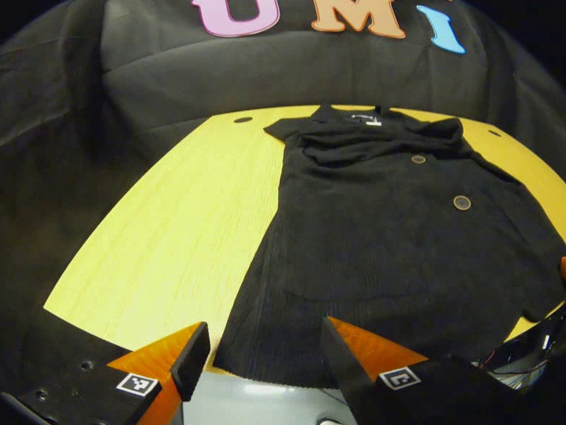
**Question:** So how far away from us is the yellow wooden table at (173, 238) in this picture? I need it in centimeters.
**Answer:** Around 22.1 centimeters

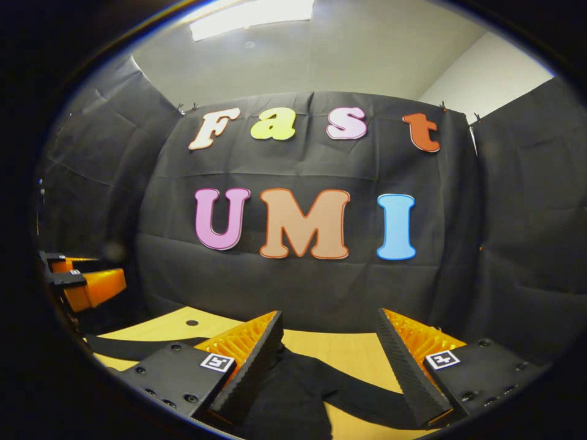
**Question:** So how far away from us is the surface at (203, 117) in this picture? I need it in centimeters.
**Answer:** Around 101.0 centimeters

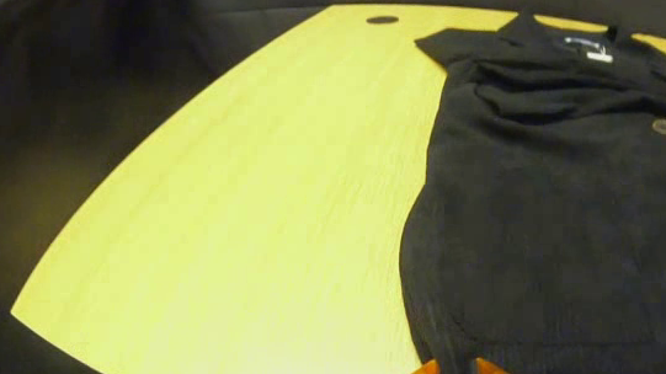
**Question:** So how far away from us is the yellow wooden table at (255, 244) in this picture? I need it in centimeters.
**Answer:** Around 21.8 centimeters

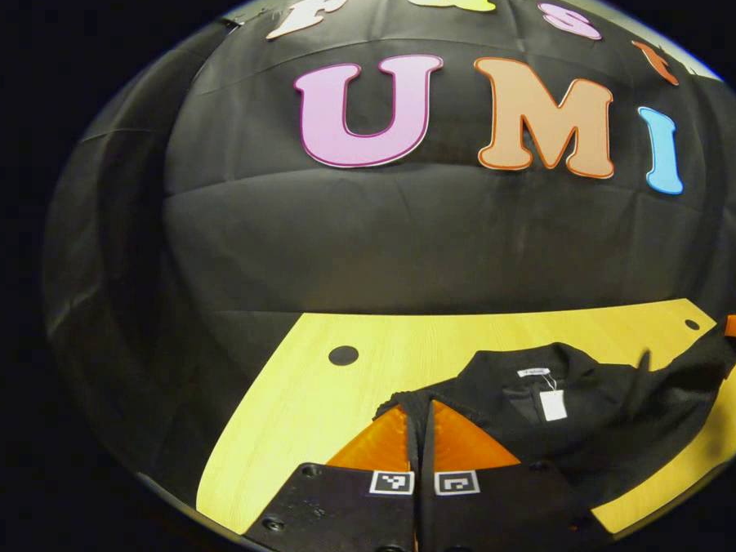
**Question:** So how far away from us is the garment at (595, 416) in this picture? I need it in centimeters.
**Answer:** Around 18.3 centimeters

